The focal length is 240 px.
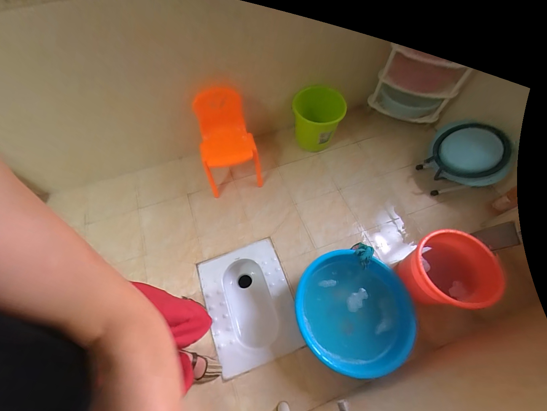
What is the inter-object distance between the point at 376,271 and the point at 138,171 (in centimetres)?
153.2

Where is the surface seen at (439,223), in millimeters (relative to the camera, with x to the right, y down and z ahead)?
(946, 102, 1369)

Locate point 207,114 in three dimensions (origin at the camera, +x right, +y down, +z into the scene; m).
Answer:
(-0.358, -0.489, 1.283)

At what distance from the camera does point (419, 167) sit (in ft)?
5.057

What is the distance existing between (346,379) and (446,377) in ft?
1.257

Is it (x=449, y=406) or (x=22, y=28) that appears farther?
(x=22, y=28)

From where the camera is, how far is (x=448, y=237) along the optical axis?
3.427ft

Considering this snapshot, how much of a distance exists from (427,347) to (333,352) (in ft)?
1.725

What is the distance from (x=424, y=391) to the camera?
776 millimetres

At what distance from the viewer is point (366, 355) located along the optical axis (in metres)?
1.002

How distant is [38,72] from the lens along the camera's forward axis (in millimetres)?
1027

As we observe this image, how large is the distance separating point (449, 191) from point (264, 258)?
3.885 feet

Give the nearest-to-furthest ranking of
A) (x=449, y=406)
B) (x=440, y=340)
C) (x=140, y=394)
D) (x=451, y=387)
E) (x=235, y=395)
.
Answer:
1. (x=140, y=394)
2. (x=449, y=406)
3. (x=451, y=387)
4. (x=235, y=395)
5. (x=440, y=340)

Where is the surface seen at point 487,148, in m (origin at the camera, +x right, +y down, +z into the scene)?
(1.150, -0.306, 1.293)

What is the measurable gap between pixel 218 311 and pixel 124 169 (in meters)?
1.073

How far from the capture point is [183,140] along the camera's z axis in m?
1.428

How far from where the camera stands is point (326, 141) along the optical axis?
60.53 inches

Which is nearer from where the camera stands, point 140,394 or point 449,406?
point 140,394

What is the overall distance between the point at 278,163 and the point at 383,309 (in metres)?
1.004

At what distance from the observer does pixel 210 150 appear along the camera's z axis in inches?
53.86

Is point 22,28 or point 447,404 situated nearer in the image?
point 447,404

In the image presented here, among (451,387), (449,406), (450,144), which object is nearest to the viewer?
(449,406)

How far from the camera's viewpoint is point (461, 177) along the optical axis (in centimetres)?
137.3
